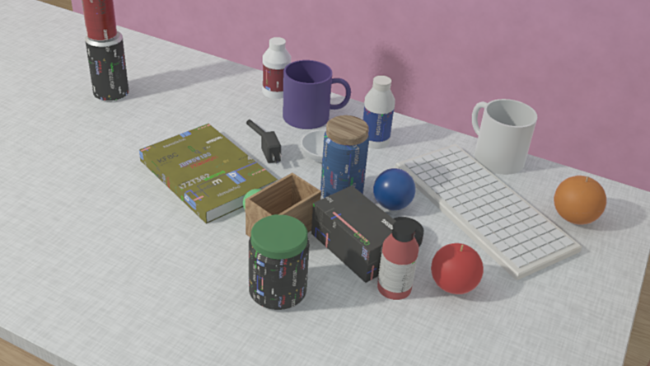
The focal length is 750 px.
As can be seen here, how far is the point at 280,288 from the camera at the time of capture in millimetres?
980

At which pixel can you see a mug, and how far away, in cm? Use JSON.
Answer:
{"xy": [502, 139], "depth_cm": 124.5}

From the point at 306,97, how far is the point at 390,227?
35.3cm

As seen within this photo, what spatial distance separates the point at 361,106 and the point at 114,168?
475mm

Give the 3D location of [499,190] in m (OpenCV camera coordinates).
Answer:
(0.285, 0.011, 1.226)

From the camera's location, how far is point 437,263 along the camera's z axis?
3.378 ft

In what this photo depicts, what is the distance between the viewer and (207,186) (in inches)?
46.21

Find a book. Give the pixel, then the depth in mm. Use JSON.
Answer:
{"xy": [205, 171], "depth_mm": 1205}

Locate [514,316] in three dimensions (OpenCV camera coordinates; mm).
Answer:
(259, 182, 1028)

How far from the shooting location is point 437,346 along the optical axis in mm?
978

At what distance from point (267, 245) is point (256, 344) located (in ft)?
0.424

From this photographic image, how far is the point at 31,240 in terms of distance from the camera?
1.090m

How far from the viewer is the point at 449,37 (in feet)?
5.423

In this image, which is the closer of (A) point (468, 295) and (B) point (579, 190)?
(A) point (468, 295)

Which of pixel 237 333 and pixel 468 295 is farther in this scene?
pixel 468 295

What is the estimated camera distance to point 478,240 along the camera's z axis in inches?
44.58

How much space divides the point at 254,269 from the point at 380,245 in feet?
0.588

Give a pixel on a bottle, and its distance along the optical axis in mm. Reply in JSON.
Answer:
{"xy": [398, 261], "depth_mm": 995}

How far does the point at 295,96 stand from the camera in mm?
1322

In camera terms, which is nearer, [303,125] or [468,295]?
[468,295]

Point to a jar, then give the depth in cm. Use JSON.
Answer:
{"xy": [344, 154], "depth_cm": 112.5}
